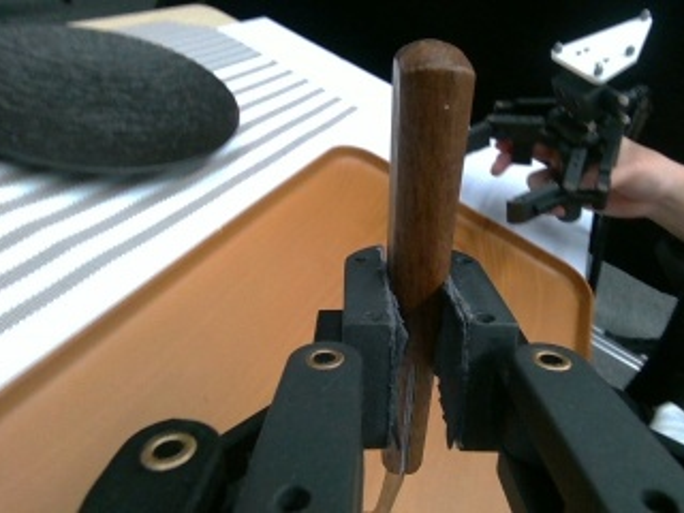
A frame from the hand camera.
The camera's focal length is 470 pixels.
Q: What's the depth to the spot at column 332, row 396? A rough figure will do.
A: It's roughly 6cm from the lens.
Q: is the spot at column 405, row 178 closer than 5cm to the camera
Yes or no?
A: No.
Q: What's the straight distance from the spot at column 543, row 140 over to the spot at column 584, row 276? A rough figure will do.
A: The distance is about 14cm.
